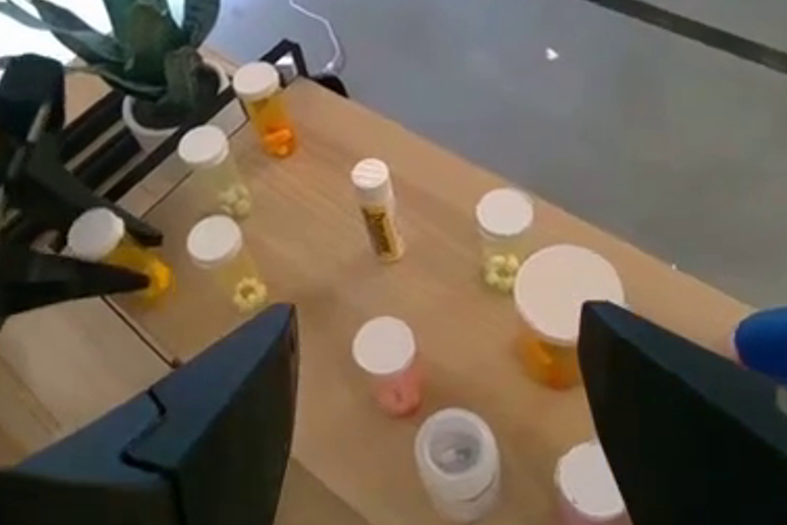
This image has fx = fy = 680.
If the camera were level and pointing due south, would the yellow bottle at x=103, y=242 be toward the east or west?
east
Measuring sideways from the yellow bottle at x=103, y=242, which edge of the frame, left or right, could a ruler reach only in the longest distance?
right
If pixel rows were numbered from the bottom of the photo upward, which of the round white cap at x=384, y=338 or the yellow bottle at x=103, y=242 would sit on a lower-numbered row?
the round white cap
